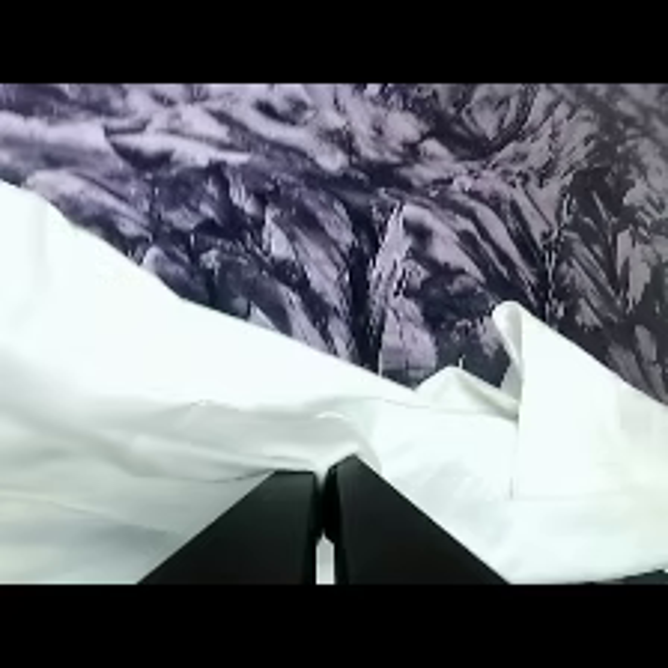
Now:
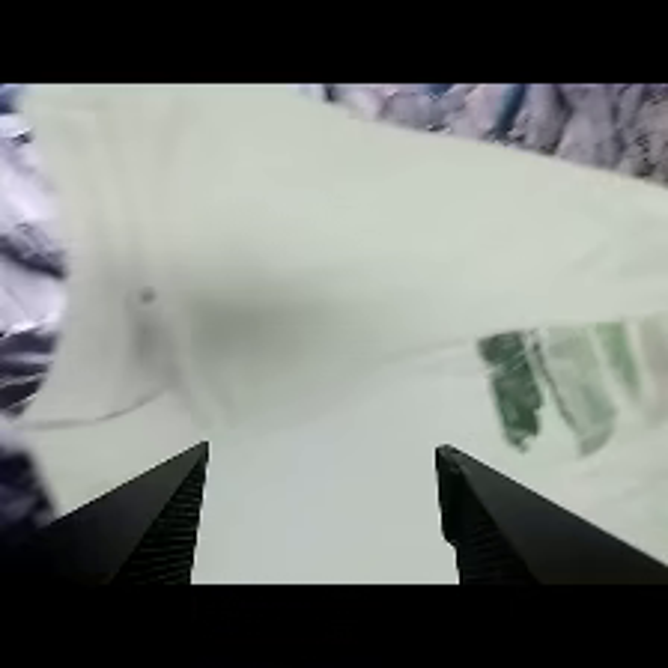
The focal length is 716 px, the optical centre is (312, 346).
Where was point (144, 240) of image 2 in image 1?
out of view
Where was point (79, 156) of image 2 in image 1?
out of view
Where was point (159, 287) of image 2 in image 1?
out of view
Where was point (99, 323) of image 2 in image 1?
out of view
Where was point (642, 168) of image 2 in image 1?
out of view
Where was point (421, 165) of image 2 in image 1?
out of view
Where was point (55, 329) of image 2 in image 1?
out of view
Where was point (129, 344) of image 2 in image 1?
out of view
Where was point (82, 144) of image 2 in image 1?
out of view
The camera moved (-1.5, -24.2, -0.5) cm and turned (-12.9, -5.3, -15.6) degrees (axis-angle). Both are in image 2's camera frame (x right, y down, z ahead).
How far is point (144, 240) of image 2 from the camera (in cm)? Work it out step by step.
In image 1: out of view, so can't triangulate
Depth ≈ 33.8 cm
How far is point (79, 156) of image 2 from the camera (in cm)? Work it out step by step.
In image 1: out of view, so can't triangulate
Depth ≈ 32.1 cm
